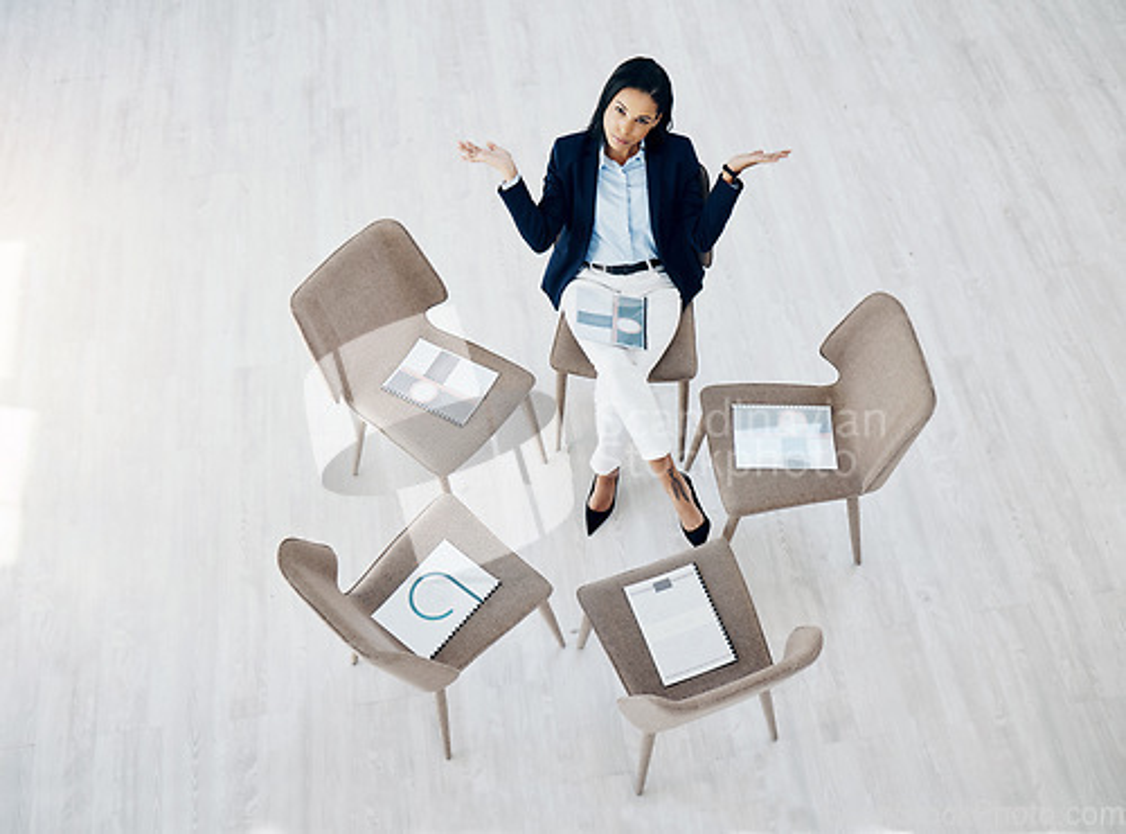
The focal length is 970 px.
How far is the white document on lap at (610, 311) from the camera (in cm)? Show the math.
Edges: (574, 315), (647, 315)
Physical size ≈ 23.6 cm
Apparent size = 647 - 574 = 73 px
Distance = focal length · physical size / apparent size = 970 · 23.6 / 73 = 313.6 cm
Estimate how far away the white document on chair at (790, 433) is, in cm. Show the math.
Edges: (732, 436), (834, 436)
Physical size ≈ 32.3 cm
Apparent size = 834 - 732 = 102 px
Distance = focal length · physical size / apparent size = 970 · 32.3 / 102 = 307.2 cm
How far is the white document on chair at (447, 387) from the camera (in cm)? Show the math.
Edges: (399, 363), (482, 402)
Physical size ≈ 29.9 cm
Apparent size = √((482 - 399)² + (402 - 363)²) = 92 px
Distance = focal length · physical size / apparent size = 970 · 29.9 / 92 = 315.2 cm
